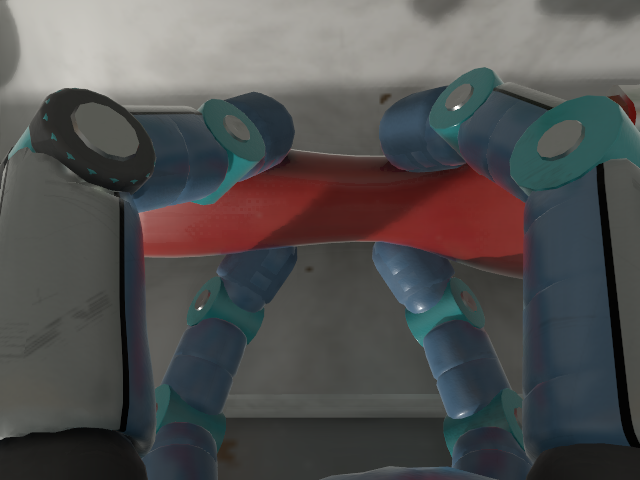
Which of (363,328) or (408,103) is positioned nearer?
(408,103)

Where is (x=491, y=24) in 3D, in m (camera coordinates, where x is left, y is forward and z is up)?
(-0.050, 0.158, 0.062)

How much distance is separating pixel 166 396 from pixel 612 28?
156 millimetres

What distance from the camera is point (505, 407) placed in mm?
110

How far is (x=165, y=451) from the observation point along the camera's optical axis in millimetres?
103

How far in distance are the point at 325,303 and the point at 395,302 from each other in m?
0.023

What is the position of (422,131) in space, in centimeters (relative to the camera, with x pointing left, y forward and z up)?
(-1.9, 10.0, 2.0)

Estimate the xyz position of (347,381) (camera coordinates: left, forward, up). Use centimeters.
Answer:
(-0.8, 15.7, -4.1)

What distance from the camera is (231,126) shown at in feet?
0.302

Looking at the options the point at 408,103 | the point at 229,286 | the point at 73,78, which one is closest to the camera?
the point at 408,103

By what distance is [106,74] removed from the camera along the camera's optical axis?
172mm

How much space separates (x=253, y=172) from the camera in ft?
0.334

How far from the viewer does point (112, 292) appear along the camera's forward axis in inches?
2.19

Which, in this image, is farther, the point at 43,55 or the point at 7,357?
the point at 43,55

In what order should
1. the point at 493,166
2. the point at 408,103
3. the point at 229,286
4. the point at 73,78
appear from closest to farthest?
the point at 493,166 < the point at 408,103 < the point at 229,286 < the point at 73,78

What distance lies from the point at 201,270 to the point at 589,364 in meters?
0.160

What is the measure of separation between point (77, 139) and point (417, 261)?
0.082m

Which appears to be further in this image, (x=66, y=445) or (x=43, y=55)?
(x=43, y=55)

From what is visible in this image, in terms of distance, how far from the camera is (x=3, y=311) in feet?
0.169

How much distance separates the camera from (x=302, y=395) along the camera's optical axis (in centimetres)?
15.5

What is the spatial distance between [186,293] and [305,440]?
0.064m

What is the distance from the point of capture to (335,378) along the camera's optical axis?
0.158 metres

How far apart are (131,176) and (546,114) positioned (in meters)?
0.055
